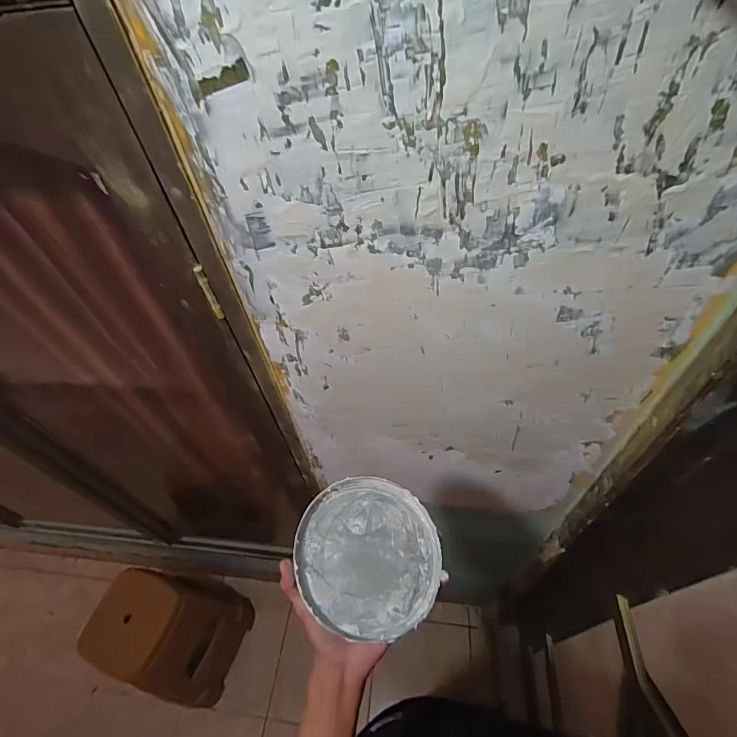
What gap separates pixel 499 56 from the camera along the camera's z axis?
29.9 cm

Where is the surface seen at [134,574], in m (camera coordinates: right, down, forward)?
(-0.756, 0.666, 1.280)

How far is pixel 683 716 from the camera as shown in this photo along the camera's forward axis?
61.8 cm

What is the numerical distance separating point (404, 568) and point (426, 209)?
0.368 meters

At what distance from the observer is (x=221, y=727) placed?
4.869 feet

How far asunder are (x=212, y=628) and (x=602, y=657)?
1.292 metres

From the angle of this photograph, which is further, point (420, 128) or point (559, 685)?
point (559, 685)

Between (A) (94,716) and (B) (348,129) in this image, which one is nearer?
(B) (348,129)

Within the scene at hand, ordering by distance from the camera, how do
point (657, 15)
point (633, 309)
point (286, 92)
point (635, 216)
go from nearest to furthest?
point (657, 15)
point (286, 92)
point (635, 216)
point (633, 309)

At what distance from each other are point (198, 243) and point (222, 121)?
15.1 cm

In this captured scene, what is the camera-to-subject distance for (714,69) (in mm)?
288

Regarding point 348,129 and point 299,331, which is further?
point 299,331

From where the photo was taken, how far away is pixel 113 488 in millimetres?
1455

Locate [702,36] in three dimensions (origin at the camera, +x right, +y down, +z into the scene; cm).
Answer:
(23.2, -23.1, 27.5)

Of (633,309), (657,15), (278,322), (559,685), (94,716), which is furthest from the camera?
(94,716)

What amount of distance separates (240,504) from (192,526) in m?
0.203

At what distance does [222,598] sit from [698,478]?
1.598 metres

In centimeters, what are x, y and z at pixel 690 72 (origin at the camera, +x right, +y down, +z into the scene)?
(23.6, -21.7, 29.0)

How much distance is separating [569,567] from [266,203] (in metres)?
1.395

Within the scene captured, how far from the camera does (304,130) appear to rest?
356mm

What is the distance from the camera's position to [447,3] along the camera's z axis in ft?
0.919

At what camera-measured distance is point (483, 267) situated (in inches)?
17.40

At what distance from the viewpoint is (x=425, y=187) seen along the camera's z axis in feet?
1.253
